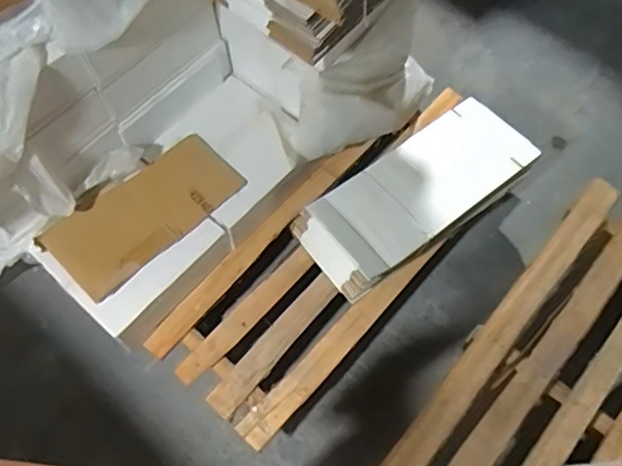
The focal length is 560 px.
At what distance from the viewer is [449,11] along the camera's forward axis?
5.401ft

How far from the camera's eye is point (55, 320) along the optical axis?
4.465ft

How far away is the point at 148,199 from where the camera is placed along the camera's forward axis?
4.076 feet

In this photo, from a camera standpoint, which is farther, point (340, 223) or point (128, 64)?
point (340, 223)

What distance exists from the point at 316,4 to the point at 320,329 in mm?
685

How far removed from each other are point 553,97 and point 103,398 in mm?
1440

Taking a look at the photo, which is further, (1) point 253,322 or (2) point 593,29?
(2) point 593,29

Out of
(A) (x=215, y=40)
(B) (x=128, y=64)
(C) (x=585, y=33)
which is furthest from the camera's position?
(C) (x=585, y=33)

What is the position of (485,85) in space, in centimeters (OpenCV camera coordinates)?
(49.7, -42.0, 158.2)

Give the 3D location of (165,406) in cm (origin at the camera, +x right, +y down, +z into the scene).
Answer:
(-35.0, 41.9, 133.8)

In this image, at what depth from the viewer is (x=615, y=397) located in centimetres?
116.5

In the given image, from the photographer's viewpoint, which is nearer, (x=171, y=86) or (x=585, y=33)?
(x=171, y=86)

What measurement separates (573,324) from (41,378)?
1230 millimetres

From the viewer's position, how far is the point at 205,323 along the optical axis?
1261mm

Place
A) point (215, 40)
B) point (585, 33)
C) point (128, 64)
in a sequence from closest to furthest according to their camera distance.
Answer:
1. point (128, 64)
2. point (215, 40)
3. point (585, 33)

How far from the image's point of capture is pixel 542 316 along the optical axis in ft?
4.022

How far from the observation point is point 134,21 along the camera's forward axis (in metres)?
1.021

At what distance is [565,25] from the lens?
1.659 meters

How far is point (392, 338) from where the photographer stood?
4.331 feet

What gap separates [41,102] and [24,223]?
10.64 inches

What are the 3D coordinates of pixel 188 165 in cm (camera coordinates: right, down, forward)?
(-28.1, -15.5, 127.9)

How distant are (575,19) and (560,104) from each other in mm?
320

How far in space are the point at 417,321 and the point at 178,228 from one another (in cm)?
60.5
